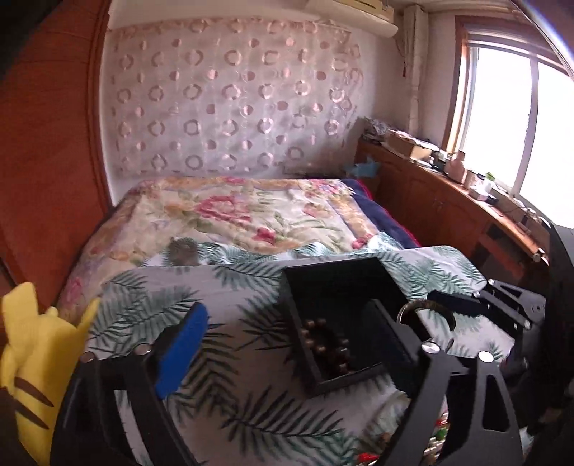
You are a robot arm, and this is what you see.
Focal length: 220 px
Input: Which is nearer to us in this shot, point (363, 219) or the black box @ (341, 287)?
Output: black box @ (341, 287)
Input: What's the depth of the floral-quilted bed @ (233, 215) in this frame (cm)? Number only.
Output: 96.5
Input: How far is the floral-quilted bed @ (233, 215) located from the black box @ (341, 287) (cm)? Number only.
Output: 78.6
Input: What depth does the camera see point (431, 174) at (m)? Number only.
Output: 1.260
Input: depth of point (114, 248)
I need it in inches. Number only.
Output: 24.1
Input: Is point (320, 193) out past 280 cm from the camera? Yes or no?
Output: no
